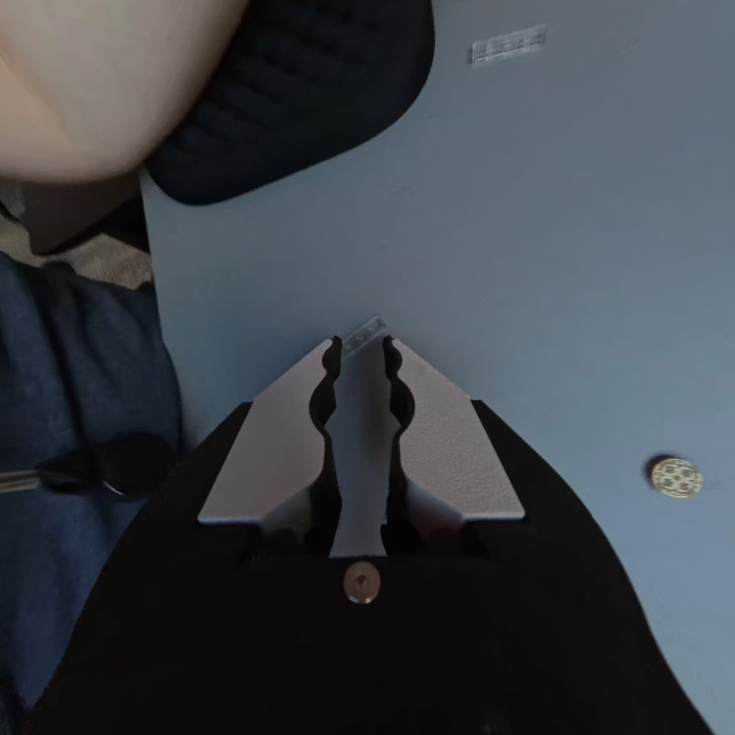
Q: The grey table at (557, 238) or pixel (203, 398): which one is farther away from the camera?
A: The farther one is pixel (203, 398).
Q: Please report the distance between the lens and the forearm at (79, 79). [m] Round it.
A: Roughly 0.14 meters from the viewpoint.
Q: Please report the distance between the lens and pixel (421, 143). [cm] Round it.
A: Close to 16 centimeters.
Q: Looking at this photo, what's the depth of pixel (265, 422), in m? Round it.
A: Roughly 0.09 meters.
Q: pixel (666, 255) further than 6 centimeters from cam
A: yes
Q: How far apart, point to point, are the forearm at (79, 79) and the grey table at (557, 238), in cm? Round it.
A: roughly 23 centimeters
